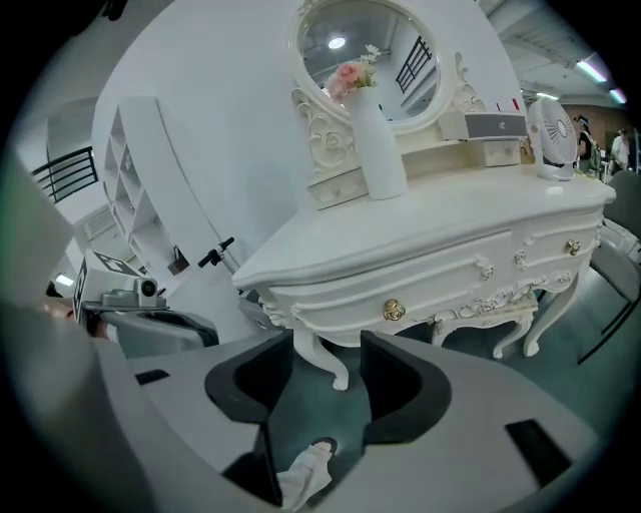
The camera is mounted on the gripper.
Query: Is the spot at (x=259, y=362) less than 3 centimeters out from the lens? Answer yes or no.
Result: no
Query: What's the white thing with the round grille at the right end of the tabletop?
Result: It's a small white fan.
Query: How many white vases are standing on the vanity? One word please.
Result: One
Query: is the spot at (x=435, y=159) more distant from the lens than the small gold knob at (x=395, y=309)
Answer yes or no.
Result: yes
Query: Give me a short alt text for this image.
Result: Fisheye gripper view of an ornate white vanity table with an oval mirror, a vase of flowers and a small fan.
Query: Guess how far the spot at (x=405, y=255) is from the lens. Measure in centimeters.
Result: 17.0 centimeters
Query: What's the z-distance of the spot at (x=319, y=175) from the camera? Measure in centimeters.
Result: 50.2 centimeters
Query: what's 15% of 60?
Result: It's 9.
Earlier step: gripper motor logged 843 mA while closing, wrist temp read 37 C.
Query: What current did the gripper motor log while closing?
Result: The gripper motor logged 843 mA while closing.
